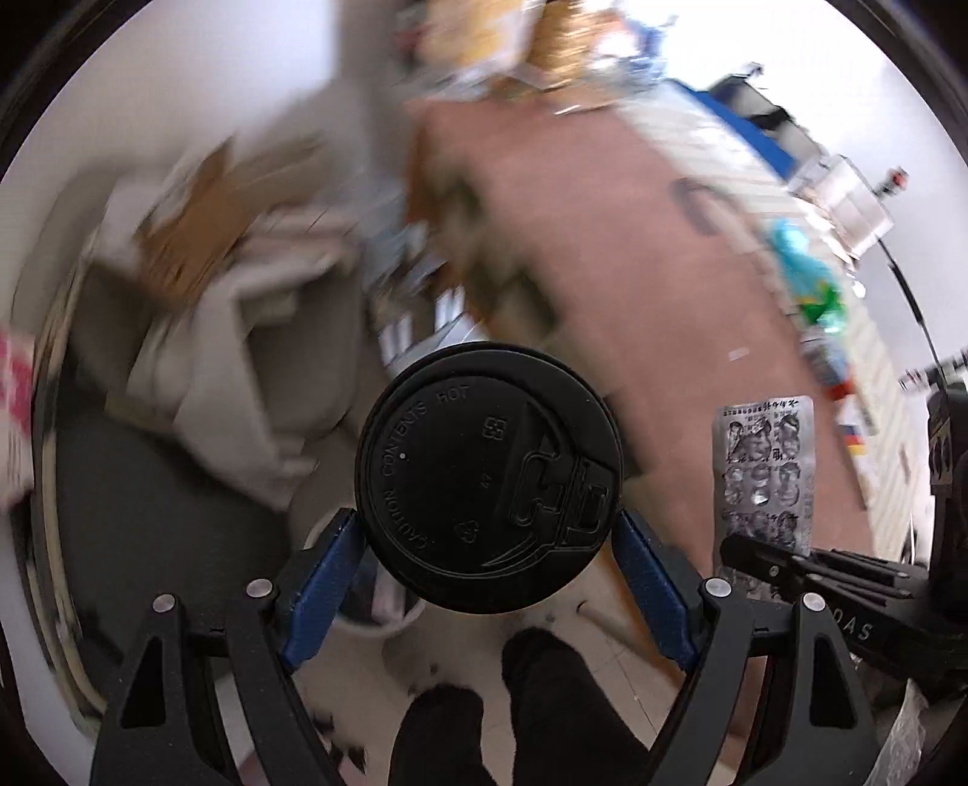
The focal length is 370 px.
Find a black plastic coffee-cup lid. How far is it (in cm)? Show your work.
Pixel: (487, 475)
Opposite edges: (354, 478), (621, 478)
Span in pixels = 621 - 354 = 267 px
Real span ≈ 8.2 cm
Depth = focal length × real span / span in pixels = 370 × 8.2 / 267 = 11.4 cm
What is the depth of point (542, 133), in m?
0.407
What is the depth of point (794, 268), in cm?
40.3
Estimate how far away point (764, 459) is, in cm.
17.6
